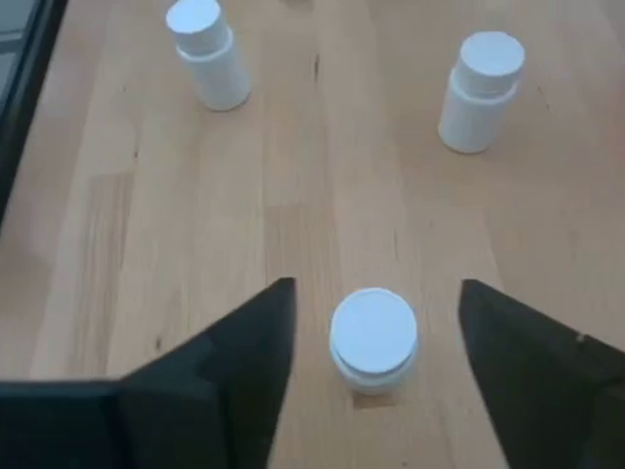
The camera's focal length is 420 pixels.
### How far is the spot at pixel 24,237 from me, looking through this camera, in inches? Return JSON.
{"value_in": 11.9}

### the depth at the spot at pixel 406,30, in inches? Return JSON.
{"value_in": 13.8}

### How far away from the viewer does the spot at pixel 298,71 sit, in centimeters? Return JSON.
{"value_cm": 34.3}

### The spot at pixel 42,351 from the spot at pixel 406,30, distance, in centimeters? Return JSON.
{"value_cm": 35.5}

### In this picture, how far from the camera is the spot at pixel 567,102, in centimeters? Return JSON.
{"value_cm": 29.6}

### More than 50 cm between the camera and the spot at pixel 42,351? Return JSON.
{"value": false}

